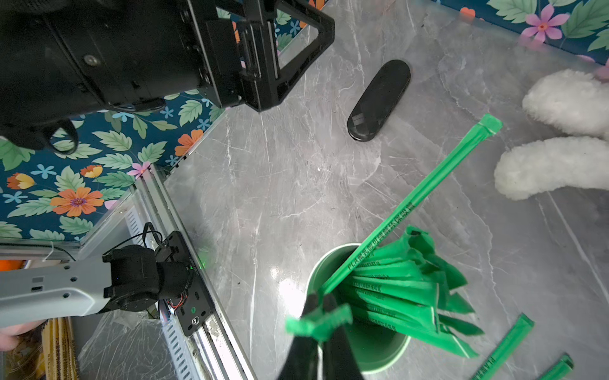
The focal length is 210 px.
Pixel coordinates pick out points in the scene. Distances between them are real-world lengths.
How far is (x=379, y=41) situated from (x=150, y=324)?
0.74m

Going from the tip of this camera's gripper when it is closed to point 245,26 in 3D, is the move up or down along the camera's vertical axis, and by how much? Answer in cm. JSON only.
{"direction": "up", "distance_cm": 13.2}

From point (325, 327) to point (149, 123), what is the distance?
64.8 centimetres

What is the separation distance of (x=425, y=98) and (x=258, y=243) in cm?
41.0

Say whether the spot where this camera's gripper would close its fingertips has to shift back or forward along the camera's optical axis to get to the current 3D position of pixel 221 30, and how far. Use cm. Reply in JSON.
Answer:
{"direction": "forward", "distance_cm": 2.7}

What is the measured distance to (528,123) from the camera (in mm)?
335

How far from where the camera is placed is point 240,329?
1.269 feet

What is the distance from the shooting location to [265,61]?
0.12 m

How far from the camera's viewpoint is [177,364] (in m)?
0.40

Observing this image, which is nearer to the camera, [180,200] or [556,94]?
[556,94]

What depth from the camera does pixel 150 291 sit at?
0.34m

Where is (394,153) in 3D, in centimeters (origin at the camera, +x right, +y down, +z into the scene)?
(14.6, -5.3, 38.8)

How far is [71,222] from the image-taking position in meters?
0.56

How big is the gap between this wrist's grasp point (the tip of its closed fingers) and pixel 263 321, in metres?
0.34

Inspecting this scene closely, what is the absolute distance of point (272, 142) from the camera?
0.48 metres

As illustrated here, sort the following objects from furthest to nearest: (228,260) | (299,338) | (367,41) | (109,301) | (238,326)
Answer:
(367,41), (228,260), (238,326), (109,301), (299,338)

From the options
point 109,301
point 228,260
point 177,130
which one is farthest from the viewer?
point 177,130

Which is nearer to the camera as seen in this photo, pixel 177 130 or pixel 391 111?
pixel 391 111

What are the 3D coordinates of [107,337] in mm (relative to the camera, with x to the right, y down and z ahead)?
(-453, 311, 466)

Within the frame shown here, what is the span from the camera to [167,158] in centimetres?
61.7

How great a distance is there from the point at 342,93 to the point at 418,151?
19.8 cm

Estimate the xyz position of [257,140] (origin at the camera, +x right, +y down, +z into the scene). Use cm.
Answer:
(-13.3, -9.6, 50.0)

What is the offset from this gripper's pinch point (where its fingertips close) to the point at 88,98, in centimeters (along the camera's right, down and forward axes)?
(-12.3, -9.4, 2.0)

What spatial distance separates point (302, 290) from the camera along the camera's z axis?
0.37 metres

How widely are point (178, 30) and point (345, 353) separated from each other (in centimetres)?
17.1

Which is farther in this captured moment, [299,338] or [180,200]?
[180,200]
